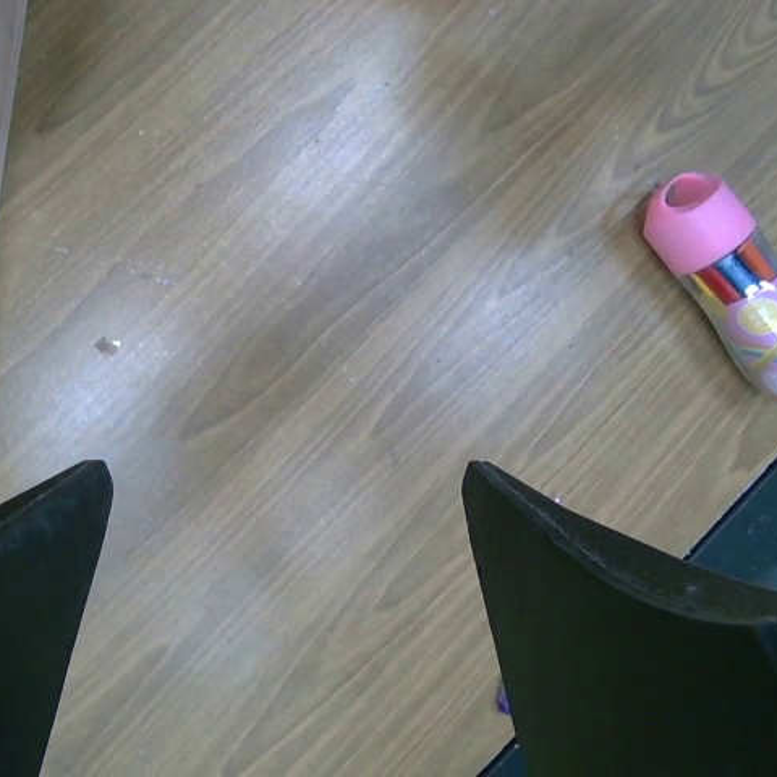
Operator: Looking down the gripper's axis, how far ahead of the tips is the rainbow-labelled pink tube at column 766, row 316?
Robot: Roughly 149 mm.
